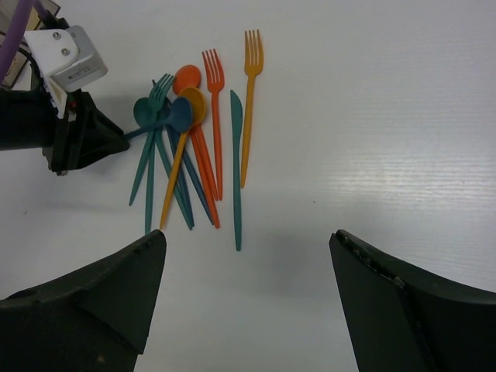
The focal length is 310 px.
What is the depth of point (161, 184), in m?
0.390
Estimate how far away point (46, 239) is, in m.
0.457
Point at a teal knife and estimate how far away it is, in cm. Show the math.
Pixel: (235, 155)
Opposite edges: (236, 93), (240, 250)
Size in pixels = sqrt((240 - 236)^2 + (250 - 93)^2) = 157 px
Actual size: about 18.3 cm
Depth = focal length * actual size / size in pixels = 310 * 18.3 / 157 = 36.1 cm
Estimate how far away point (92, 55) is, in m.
0.249
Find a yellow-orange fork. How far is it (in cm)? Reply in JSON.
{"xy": [252, 62], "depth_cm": 35.0}
